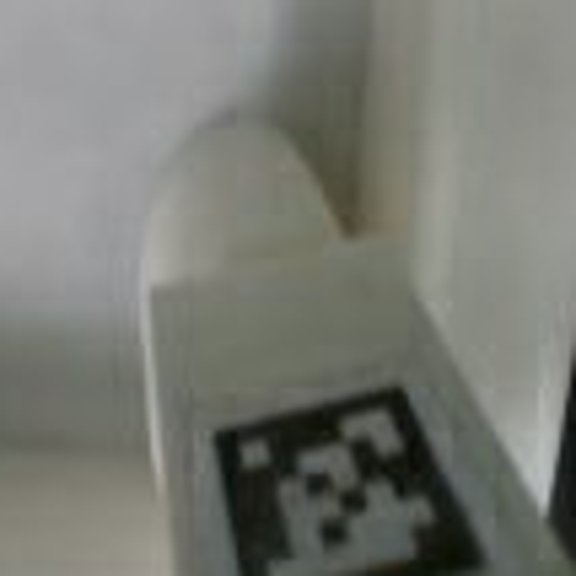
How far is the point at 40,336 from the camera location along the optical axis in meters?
0.138

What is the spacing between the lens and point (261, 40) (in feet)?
0.445

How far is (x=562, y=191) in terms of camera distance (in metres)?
0.123

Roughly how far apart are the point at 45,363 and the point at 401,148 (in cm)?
6.1

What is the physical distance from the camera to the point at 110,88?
0.132m

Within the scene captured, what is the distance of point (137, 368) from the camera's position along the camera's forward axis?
0.142 m

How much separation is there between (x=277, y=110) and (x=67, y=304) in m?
0.039

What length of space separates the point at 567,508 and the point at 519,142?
0.065 meters

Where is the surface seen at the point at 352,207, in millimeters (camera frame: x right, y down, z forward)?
(11, -8, 144)

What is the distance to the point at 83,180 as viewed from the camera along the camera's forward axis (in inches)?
5.27

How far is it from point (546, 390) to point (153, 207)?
0.206ft

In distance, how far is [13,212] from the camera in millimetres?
133

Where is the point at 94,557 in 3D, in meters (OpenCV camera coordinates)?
(-0.027, 0.021, 0.119)

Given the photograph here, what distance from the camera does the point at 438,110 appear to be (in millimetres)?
121

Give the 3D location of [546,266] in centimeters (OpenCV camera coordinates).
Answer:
(3.7, -0.2, 12.6)

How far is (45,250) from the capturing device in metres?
0.135

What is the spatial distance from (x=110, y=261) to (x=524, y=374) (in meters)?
0.066

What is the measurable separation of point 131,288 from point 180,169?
1.4 cm
